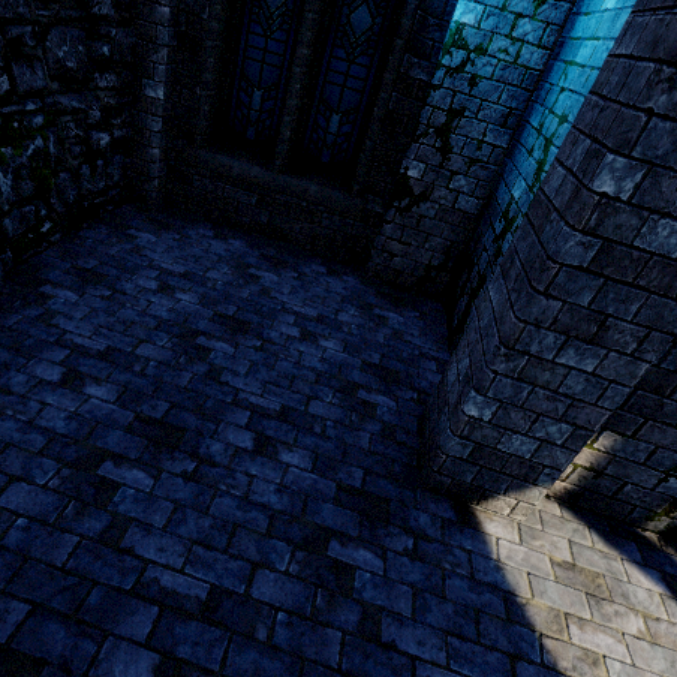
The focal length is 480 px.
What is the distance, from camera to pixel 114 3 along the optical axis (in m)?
4.58

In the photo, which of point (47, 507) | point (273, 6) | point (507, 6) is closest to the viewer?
point (47, 507)

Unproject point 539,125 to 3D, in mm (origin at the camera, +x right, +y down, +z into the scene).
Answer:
(1871, -2013, 4544)

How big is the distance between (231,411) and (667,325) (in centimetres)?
280

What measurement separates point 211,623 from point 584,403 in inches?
95.1

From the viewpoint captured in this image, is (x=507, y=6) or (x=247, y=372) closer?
(x=247, y=372)

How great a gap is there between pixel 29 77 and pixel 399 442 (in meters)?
4.43

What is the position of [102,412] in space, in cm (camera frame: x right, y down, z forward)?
(-166, 51, 327)

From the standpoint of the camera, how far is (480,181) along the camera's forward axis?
17.2ft

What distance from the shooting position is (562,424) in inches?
122

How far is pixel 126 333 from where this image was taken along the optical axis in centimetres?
399

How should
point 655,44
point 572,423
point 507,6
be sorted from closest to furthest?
point 655,44 < point 572,423 < point 507,6

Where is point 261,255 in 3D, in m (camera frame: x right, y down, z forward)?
(-0.97, -1.04, 5.80)

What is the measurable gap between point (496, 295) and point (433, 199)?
254 centimetres

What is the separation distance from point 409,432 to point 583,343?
5.41ft

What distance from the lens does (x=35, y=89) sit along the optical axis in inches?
157

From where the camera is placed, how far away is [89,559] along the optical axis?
8.23 feet

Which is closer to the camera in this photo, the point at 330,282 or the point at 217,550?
the point at 217,550

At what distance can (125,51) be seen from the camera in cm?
486

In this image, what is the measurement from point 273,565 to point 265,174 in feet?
14.5

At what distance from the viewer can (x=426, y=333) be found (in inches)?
212

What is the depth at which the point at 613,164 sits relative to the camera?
2.26 meters

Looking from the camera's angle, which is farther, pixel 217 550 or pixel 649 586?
pixel 649 586
